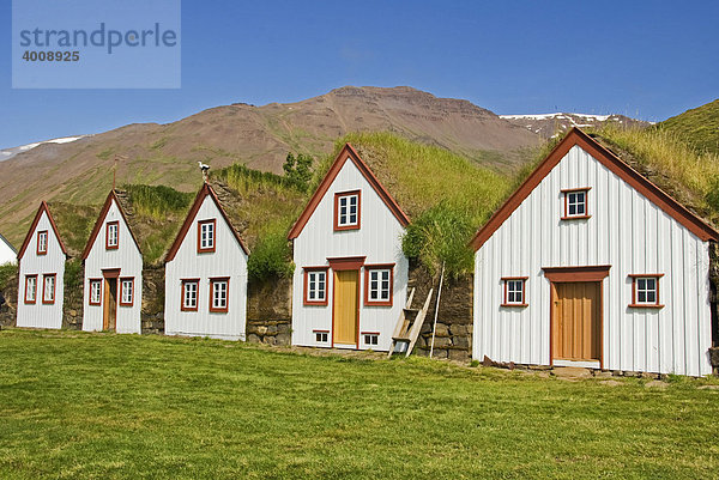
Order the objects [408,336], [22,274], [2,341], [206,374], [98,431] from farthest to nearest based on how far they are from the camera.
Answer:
[22,274], [2,341], [408,336], [206,374], [98,431]

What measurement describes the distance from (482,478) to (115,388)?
8947mm

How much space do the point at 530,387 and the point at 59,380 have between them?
379 inches

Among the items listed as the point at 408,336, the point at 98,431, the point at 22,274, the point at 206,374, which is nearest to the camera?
the point at 98,431

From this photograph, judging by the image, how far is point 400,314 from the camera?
2214cm

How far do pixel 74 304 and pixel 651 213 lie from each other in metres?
29.1

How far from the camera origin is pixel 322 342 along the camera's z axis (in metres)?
24.6

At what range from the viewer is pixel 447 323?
814 inches

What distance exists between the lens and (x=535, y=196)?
19344mm

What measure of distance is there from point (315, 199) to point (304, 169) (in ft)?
120

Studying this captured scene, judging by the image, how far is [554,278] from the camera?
18844 mm

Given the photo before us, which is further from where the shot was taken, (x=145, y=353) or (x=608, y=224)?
(x=145, y=353)

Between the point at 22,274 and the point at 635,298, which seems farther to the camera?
the point at 22,274

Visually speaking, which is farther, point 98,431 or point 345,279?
point 345,279

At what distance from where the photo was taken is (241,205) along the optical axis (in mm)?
29734

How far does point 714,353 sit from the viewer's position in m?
16.1

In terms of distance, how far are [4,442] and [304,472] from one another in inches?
162

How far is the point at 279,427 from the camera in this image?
10.4 meters

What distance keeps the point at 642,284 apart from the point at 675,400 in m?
4.95

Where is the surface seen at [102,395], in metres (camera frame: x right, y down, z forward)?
(-4.61, 2.80, 13.33)

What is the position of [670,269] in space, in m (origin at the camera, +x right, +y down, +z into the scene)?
(7.10, 0.68, 16.95)

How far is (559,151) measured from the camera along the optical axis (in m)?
18.9

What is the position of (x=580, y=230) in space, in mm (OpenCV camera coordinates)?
(5516, -239, 18531)
